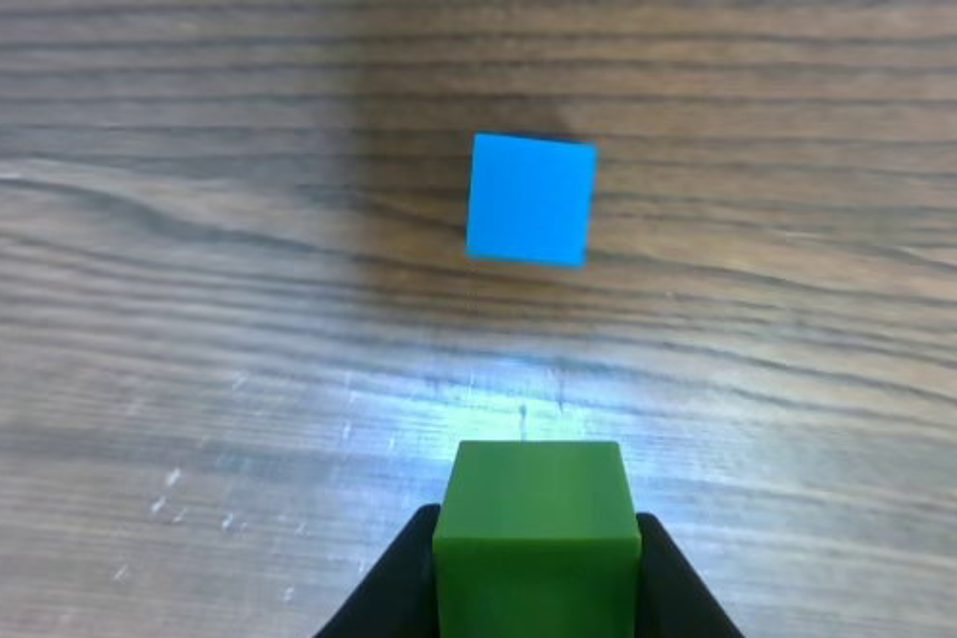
Report the point-to-point distance between the blue cube at <531, 196> and the green cube at <539, 548>.
a) 84 mm
b) 218 mm
c) 52 mm
d) 136 mm
Answer: a
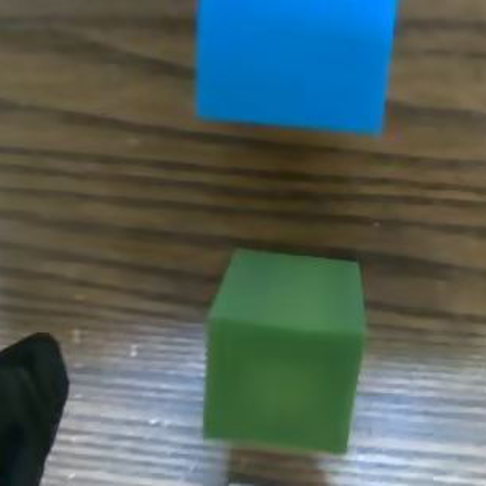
Report the point-to-point distance between the nearby blue cube at <298, 21> and the green cube at <285, 350>.
a) 33 mm
b) 53 mm
Answer: b
